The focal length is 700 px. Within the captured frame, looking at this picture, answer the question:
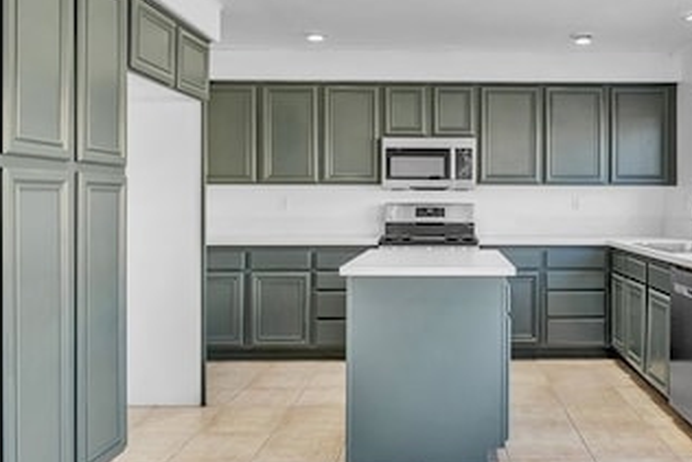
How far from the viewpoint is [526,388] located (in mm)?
4331

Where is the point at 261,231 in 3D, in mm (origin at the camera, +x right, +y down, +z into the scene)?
(-633, -7, 5762)

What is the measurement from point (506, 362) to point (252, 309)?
258 centimetres

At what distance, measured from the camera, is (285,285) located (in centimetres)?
527

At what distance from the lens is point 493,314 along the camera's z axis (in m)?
3.01

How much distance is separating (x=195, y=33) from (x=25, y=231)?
1864 millimetres

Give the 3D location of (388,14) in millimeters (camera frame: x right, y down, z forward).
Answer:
(279, -1353, 4338)

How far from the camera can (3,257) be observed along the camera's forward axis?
2.35 m

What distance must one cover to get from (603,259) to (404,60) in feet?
7.10

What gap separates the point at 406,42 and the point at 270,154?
1.36m

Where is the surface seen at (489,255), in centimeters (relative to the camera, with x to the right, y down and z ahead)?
(73, 12, 346)

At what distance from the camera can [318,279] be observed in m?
5.25

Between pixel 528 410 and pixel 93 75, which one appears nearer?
pixel 93 75

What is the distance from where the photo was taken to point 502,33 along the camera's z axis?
473 cm

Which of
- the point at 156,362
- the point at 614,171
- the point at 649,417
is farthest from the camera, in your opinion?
the point at 614,171

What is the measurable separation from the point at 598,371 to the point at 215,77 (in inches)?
141

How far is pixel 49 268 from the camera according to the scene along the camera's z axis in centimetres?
260

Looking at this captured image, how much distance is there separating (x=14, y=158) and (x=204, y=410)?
223 centimetres

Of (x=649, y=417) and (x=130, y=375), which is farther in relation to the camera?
(x=130, y=375)

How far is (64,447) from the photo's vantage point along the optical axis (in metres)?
2.74

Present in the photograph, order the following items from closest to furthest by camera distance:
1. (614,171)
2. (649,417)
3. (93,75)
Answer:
(93,75) → (649,417) → (614,171)

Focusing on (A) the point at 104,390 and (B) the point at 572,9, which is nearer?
(A) the point at 104,390

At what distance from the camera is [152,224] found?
14.0 feet
